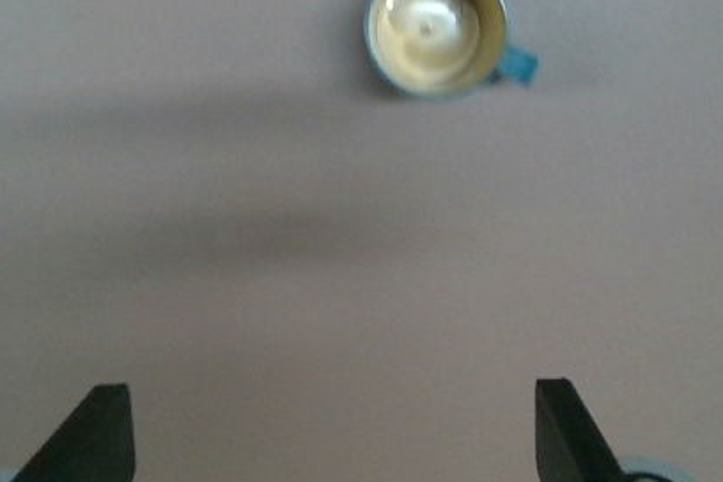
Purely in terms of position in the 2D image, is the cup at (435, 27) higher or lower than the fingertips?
higher
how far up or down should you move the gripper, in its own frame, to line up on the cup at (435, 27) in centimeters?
up 10.2
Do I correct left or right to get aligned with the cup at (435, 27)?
right
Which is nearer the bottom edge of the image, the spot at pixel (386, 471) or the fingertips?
the spot at pixel (386, 471)
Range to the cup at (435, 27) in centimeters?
48.2
